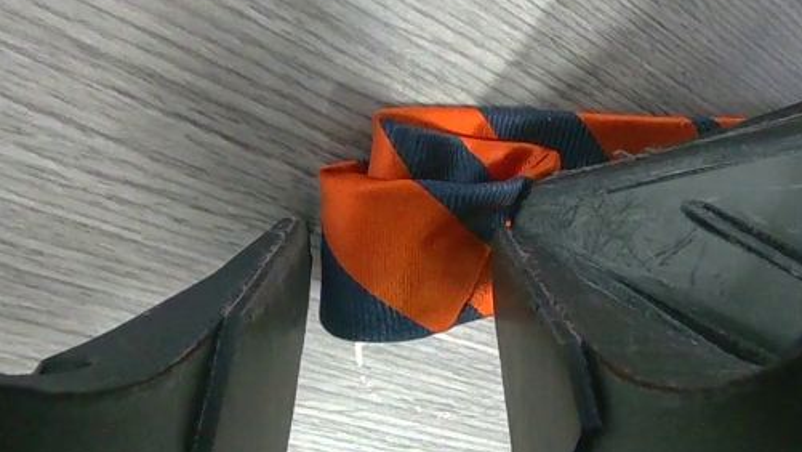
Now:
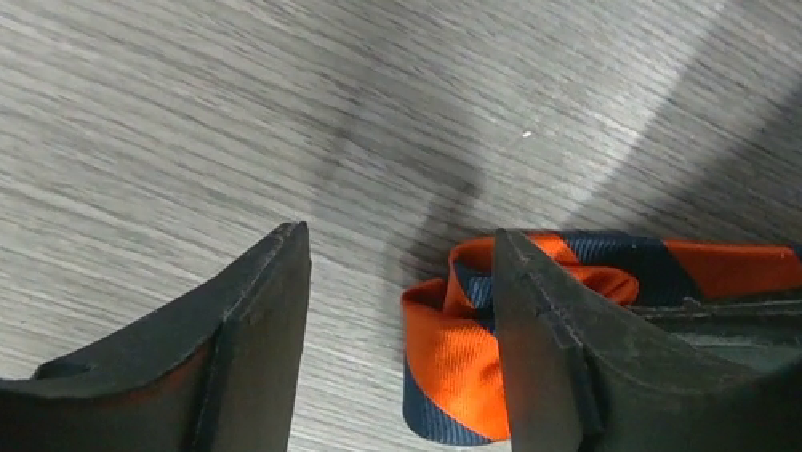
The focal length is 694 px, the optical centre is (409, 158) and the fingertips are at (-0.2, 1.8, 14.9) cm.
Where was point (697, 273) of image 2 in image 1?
[607, 143]
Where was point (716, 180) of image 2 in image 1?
[617, 52]
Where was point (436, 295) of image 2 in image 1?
[357, 168]
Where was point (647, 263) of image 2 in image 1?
[563, 135]
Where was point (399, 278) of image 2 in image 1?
[307, 164]
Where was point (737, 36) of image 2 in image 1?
out of view
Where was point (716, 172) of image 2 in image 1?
[617, 43]
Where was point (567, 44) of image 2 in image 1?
out of view
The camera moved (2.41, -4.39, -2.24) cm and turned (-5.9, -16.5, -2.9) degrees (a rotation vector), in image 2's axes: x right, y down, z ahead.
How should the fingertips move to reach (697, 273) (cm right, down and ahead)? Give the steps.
Same point in image 1: (607, 143)
Lens distortion: small
Without the rotation = (607, 143) rotated by (5.9, 16.5, 2.9) degrees = (855, 81)
Shift in y = 81 − 273 = -192 px
Pixels from centre = 81 − 158 = -77 px
Depth = (focal length × move down − pixels from centre × move ahead) / shift = (694 × (-4.39) − (-77) × (-2.24)) / (-192) = (-3046.66 − 172.48) / (-192) = -3219.14 / (-192) = 16.8 cm
Right of the camera = (x − centre x) × depth / focal length = (697 − 409) × 16.8 / 694 = 7.0 cm
Down from the camera = (y − centre y) × depth / focal length = (273 − 158) × 16.8 / 694 = 2.8 cm
From the fingertips = (right, down, depth) − fingertips = (7.0, 2.8, 16.8) − (-0.2, 1.8, 14.9) = (7.2, 1.0, 1.9) cm
Would closing now pinch that exact spot? no
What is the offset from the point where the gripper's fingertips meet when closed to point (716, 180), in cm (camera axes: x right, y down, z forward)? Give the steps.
Same point in image 1: (617, 52)
Lens distortion: small
Without the rotation = (617, 52) rotated by (5.9, 16.5, 2.9) degrees = (880, -26)
Shift in y = -26 − 180 = -206 px
Pixels from centre = -26 − 158 = -184 px
Depth = (focal length × move down − pixels from centre × move ahead) / shift = (694 × (-4.39) − (-184) × (-2.24)) / (-206) = (-3046.66 − 412.16) / (-206) = -3458.82 / (-206) = 16.8 cm
Right of the camera = (x − centre x) × depth / focal length = (716 − 409) × 16.8 / 694 = 7.4 cm
Down from the camera = (y − centre y) × depth / focal length = (180 − 158) × 16.8 / 694 = 0.5 cm
From the fingertips = (right, down, depth) − fingertips = (7.4, 0.5, 16.8) − (-0.2, 1.8, 14.9) = (7.6, -1.3, 1.9) cm
Would closing now pinch that exact spot? no
